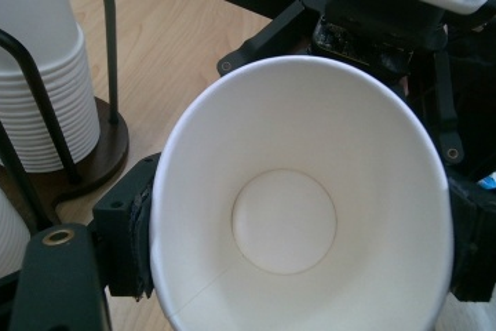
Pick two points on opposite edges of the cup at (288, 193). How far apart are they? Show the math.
Actual size ≈ 7.1 cm
Endpoints: (153, 193), (447, 193)
Size in pixels = 447 - 153 = 294 px
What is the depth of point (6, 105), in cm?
16.2
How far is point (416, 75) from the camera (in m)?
0.152
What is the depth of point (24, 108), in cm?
16.6
